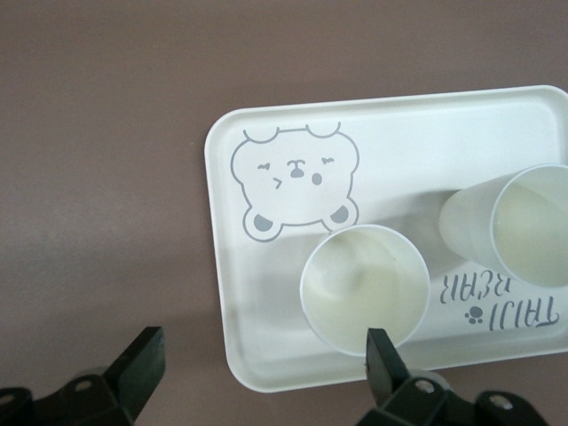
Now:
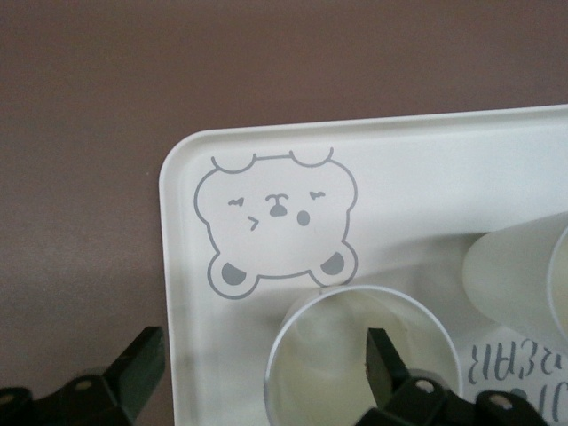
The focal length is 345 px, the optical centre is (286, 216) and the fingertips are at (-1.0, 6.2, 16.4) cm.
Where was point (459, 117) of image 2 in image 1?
[442, 97]
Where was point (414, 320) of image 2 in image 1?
[401, 253]
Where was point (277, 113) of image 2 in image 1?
[295, 93]
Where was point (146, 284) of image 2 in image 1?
[196, 231]
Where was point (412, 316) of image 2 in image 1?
[399, 251]
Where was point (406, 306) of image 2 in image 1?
[396, 244]
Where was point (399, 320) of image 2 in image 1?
[389, 252]
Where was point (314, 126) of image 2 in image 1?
[326, 105]
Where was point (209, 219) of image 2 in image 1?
[243, 180]
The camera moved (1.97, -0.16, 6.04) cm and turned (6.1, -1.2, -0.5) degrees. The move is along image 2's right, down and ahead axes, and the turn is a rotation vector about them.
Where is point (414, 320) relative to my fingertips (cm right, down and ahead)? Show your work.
Same point in image 1: (401, 253)
Lens distortion: small
With the camera's turn undone = (401, 253) rotated by (-6.1, 1.2, 0.5) degrees = (411, 292)
Disparity in y = 292 − 320 = -28 px
Pixels from centre = 292 − 216 = 76 px
Depth = (focal length × move down − pixels from centre × move ahead) / disparity = (345 × (-0.16) − 76 × 6.04) / (-28) = (-55.2 − 459.04) / (-28) = -514.24 / (-28) = 18.4 cm
Right of the camera = (x − centre x) × depth / focal length = (414 − 286) × 18.4 / 345 = 6.8 cm
Down from the camera = (y − centre y) × depth / focal length = (320 − 216) × 18.4 / 345 = 5.5 cm
From the fingertips = (right, down, depth) − fingertips = (6.8, 5.5, 18.4) − (-1.0, 6.2, 16.4) = (7.8, -0.7, 2.0) cm
Between the fingers? no
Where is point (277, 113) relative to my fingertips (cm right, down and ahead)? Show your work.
Same point in image 1: (295, 93)
Lens distortion: small
With the camera's turn undone = (295, 93) rotated by (-6.1, 1.2, 0.5) degrees = (303, 133)
Disparity in x = 303 − 277 = 26 px
Pixels from centre = 303 − 286 = 17 px
Depth = (focal length × move right − pixels from centre × move ahead) / disparity = (345 × 1.97 − 17 × 6.04) / 26 = (679.65 − 102.68) / 26 = 576.97 / 26 = 22.2 cm
Right of the camera = (x − centre x) × depth / focal length = (277 − 286) × 22.2 / 345 = -0.6 cm
Down from the camera = (y − centre y) × depth / focal length = (113 − 216) × 22.2 / 345 = -6.6 cm
From the fingertips = (right, down, depth) − fingertips = (-0.6, -6.6, 22.2) − (-1.0, 6.2, 16.4) = (0.4, -12.8, 5.8) cm
Between the fingers? no
